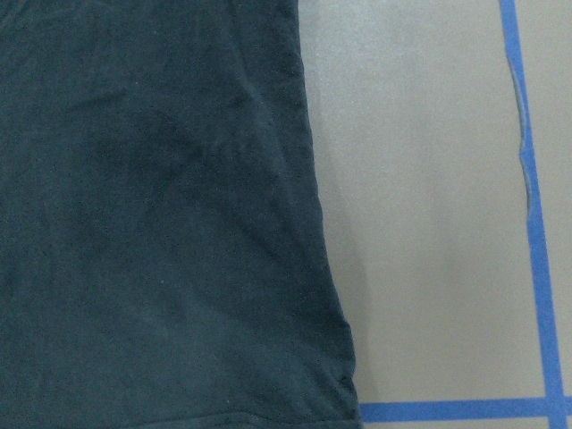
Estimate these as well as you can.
does pixel (532, 256) sit further than 0.1 meters away from the lens
[a] Yes
[b] No
[a]
What depth would a depth sensor at the camera report for pixel (422, 310)?
[a] 0.230 meters
[b] 0.022 meters
[c] 0.048 meters
[d] 0.105 meters
[a]
Checking: how far is pixel (512, 110) from my camera right now?
[a] 0.091 meters
[b] 0.150 meters
[c] 0.249 meters
[c]
Give the 3D distance separating pixel (551, 380) and pixel (532, 256).
[a] 0.034 meters
[b] 0.068 meters
[c] 0.017 meters
[d] 0.009 meters
[b]
need distance pixel (407, 296) to pixel (462, 115)
[a] 0.113 meters
[b] 0.072 meters
[a]
